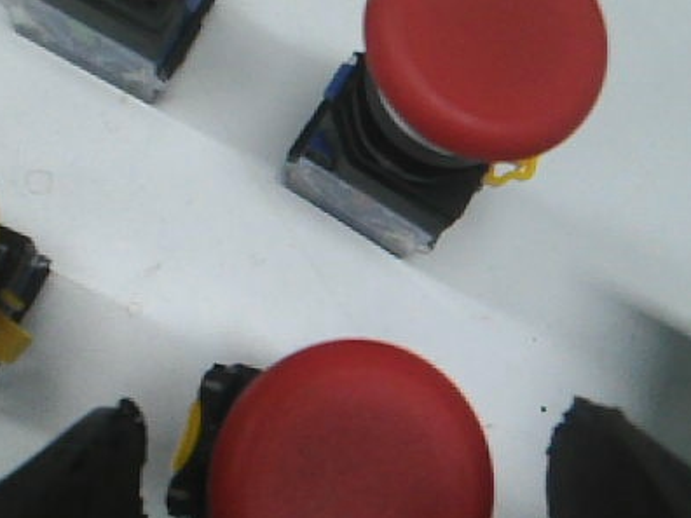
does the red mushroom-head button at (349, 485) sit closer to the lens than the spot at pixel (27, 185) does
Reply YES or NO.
YES
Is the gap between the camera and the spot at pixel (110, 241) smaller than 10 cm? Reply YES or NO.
NO
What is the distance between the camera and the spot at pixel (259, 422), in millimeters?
110 mm
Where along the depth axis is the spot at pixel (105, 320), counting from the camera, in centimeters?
17.9 cm
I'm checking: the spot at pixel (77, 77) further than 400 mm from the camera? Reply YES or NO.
NO
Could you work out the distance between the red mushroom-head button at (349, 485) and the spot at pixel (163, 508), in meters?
0.077 m
